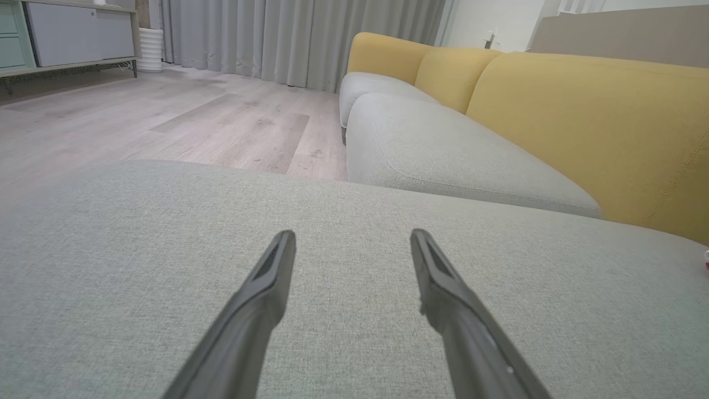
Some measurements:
Prompt: farther from camera: the spot at pixel (485, 179) or the spot at pixel (47, 372)? Reply in plain English.
Response: Of the spot at pixel (485, 179) and the spot at pixel (47, 372), the one farther from the camera is the spot at pixel (485, 179).

Prompt: Order the spot at pixel (35, 103) and the spot at pixel (387, 321) by distance to the camera: which is closest? Reply in plain English.
Response: When the spot at pixel (35, 103) and the spot at pixel (387, 321) are compared by distance to the camera, the closer is the spot at pixel (387, 321).

Prompt: Roughly how far is the spot at pixel (387, 321) from the spot at pixel (485, 179) in the actual scene? A rough figure will do. Reply in plain English.
Response: The direct distance between the spot at pixel (387, 321) and the spot at pixel (485, 179) works out to 53 centimeters.

Prompt: Seen from the camera, which is farther off, the spot at pixel (505, 232) or the spot at pixel (641, 150)? Reply in plain English.
Response: Of the spot at pixel (505, 232) and the spot at pixel (641, 150), the one farther from the camera is the spot at pixel (641, 150).

Prompt: I want to know how far the spot at pixel (367, 35) is from the camera. A rough figure will do. Reply in plain English.
Response: Relative to the camera, the spot at pixel (367, 35) sits at a depth of 262 centimeters.

Prompt: Give the 3D distance separating the spot at pixel (505, 232) and the spot at pixel (641, 150). A rough figure will do. Reply in plain English.
Response: The spot at pixel (505, 232) and the spot at pixel (641, 150) are 61 centimeters apart.

Prompt: what's the real distance the spot at pixel (47, 372) to the spot at pixel (35, 103)
A rough figure will do. Reply in plain English.
Response: Measured in 3D, the distance from the spot at pixel (47, 372) to the spot at pixel (35, 103) is 210 centimeters.

